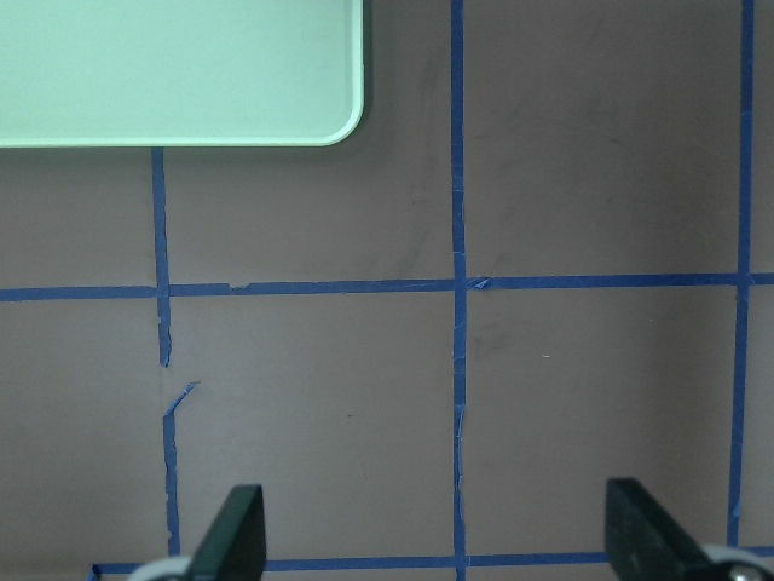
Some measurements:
> In the picture from the camera on the wrist, what's the up/down difference between the rectangular mint-green tray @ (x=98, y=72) and the gripper's direction line?
Up 7.9 in.
> Forward gap along the gripper's axis between gripper tips and the rectangular mint-green tray?
11.8 in.
> Sideways, where's the rectangular mint-green tray compared to the fingertips?
Left 9.6 in.
